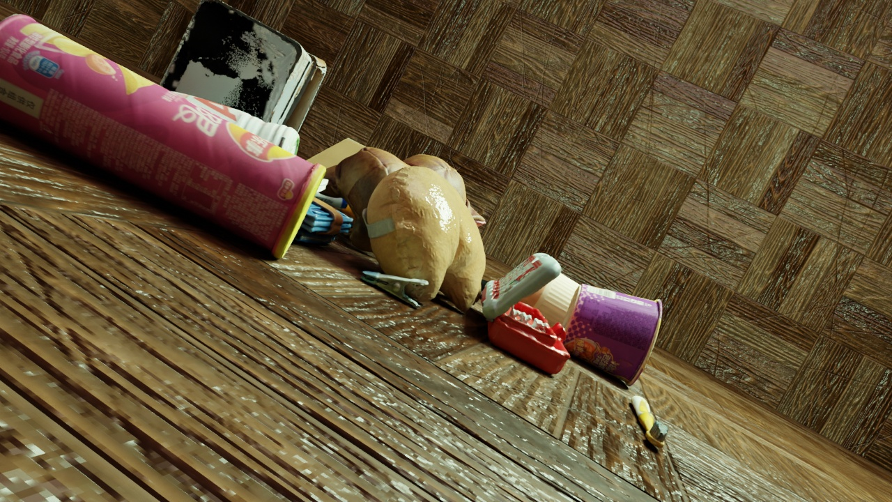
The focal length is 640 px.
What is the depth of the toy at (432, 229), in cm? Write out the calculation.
Endpoints: (422, 167), (422, 302)
Actual span ≈ 13.8 cm
Apparent span = 302 - 167 = 135 px
Distance = focal length · actual span / apparent span = 640 · 13.8 / 135 = 65.4 cm
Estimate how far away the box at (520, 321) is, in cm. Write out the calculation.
Endpoints: (544, 253), (545, 373)
Actual span ≈ 12.0 cm
Apparent span = √((545 - 544)² + (373 - 253)²) = 120 px
Distance = focal length · actual span / apparent span = 640 · 12.0 / 120 = 64.0 cm
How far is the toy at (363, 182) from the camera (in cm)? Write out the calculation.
Endpoints: (325, 190), (466, 190)
Actual span ≈ 16.9 cm
Apparent span = 466 - 325 = 141 px
Distance = focal length · actual span / apparent span = 640 · 16.9 / 141 = 76.7 cm
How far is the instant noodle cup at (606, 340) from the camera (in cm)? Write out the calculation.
Endpoints: (569, 311), (653, 346)
Actual span ≈ 11.1 cm
Apparent span = √((653 - 569)² + (346 - 311)²) = 91 px
Distance = focal length · actual span / apparent span = 640 · 11.1 / 91 = 78.1 cm
